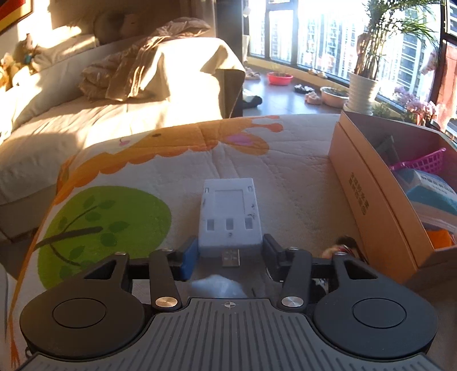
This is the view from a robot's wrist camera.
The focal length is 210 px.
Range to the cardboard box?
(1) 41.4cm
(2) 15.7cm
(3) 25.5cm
2
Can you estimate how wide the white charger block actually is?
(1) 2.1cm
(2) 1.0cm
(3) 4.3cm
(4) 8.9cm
3
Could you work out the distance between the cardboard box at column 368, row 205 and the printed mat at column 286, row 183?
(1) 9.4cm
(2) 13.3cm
1
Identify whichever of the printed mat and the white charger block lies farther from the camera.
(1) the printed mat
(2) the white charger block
1
